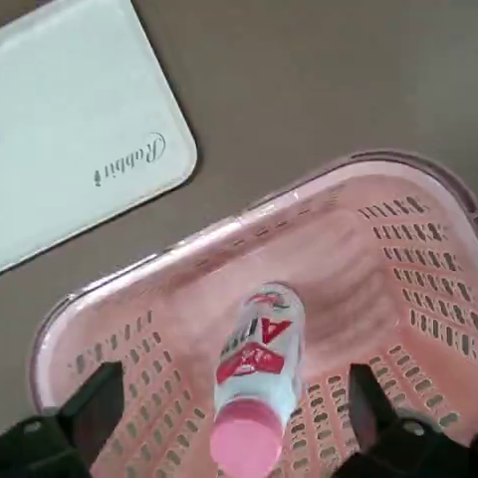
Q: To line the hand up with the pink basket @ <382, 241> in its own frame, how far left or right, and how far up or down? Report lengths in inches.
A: The sideways and vertical offset from the gripper's axis to the pink basket @ <382, 241> is 4.7 in right and 1.1 in up.
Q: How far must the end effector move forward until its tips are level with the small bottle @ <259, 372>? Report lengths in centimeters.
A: Looks like 4.1 cm.
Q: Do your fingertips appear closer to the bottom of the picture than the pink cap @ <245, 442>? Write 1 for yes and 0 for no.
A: 0.
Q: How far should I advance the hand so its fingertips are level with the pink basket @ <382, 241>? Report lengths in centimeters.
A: It's 21.0 cm.
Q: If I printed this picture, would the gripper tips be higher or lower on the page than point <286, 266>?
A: In the picture, the gripper tips appear lower than point <286, 266>.
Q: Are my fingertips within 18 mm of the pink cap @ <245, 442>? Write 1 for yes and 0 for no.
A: 0
